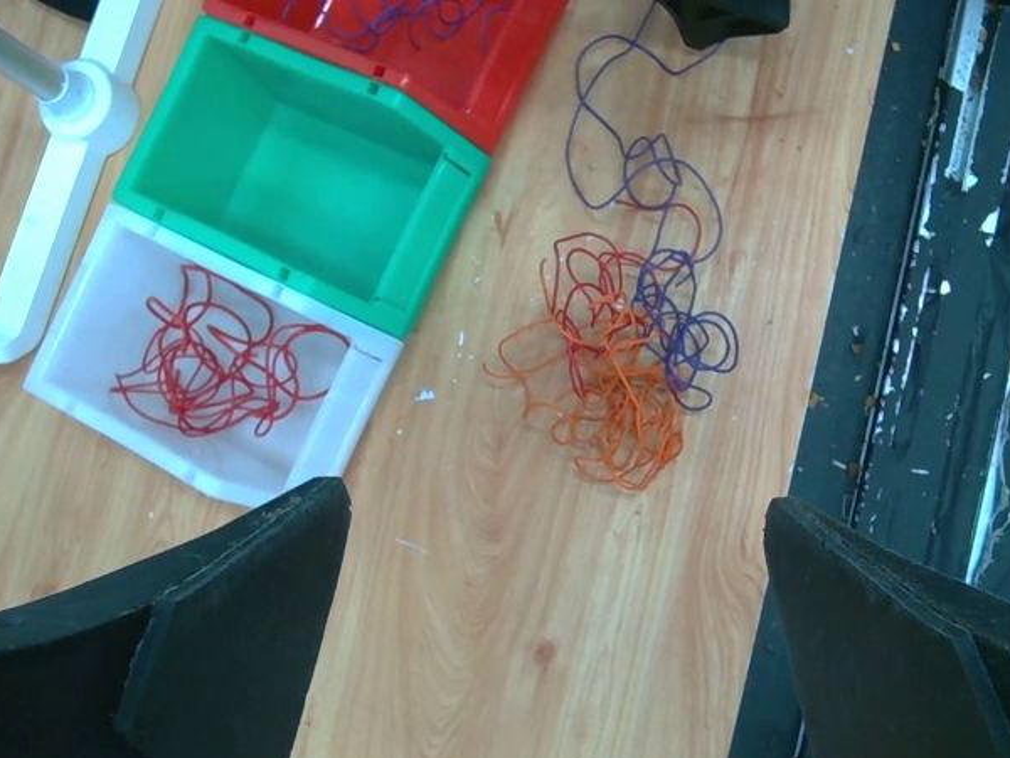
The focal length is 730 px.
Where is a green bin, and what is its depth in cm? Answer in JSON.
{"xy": [428, 236], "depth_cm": 42.5}
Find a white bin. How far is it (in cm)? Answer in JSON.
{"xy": [344, 421], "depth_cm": 42.5}
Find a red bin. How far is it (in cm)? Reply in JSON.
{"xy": [504, 85], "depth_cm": 42.6}
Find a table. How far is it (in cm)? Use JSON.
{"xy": [504, 640], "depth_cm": 43.6}
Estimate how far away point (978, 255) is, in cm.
40.6
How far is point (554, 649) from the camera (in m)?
0.430
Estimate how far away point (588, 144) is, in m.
0.450
